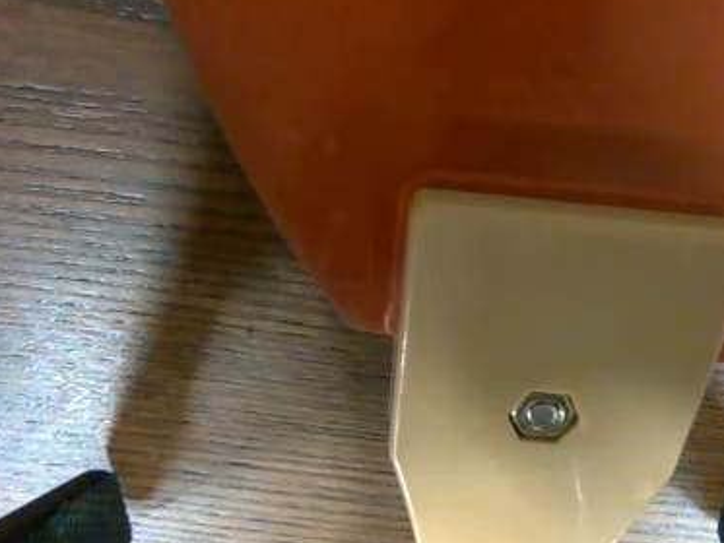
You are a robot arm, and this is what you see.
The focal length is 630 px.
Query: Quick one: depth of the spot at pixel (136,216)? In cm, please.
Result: 8.3
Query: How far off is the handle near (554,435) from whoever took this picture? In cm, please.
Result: 6.9
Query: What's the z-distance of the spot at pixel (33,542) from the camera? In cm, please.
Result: 7.8
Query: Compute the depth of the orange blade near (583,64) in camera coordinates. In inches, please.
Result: 2.2
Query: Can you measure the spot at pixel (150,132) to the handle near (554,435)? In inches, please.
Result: 2.3
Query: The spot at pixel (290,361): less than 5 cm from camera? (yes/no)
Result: No.
